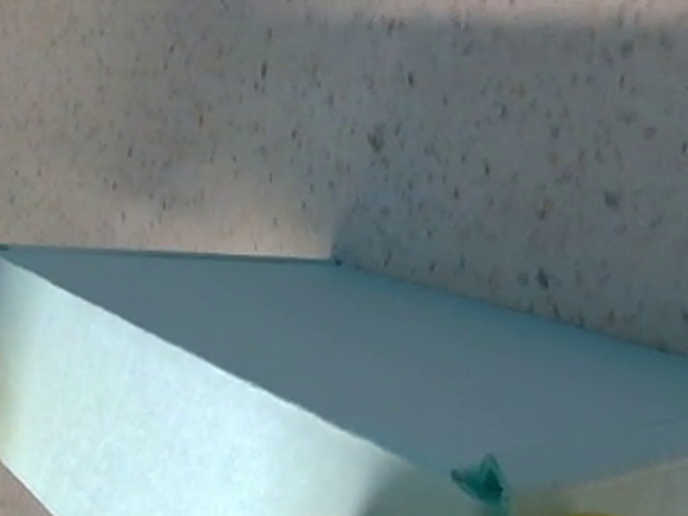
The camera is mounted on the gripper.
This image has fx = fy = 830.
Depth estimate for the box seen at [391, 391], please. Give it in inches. That's 4.6 in.
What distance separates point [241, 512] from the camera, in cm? I'd say 11.3 cm.
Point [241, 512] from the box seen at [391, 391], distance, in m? I'd say 0.026 m.
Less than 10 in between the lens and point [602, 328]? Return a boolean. True
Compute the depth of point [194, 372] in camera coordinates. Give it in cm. Its depth is about 12.5 cm.
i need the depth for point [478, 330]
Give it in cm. It's about 17.3 cm away.
